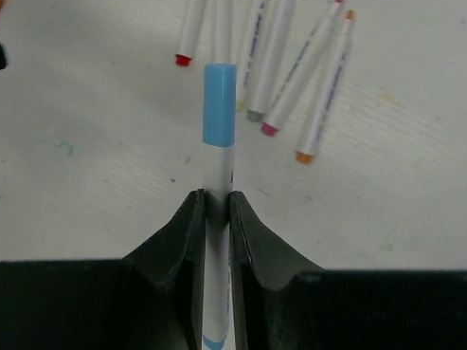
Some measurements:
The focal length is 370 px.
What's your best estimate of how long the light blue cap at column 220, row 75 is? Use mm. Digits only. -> 29
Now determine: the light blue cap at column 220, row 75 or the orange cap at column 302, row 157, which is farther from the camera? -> orange cap
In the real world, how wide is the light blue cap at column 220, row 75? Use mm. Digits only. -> 11
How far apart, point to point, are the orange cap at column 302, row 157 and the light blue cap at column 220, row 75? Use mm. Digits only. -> 149
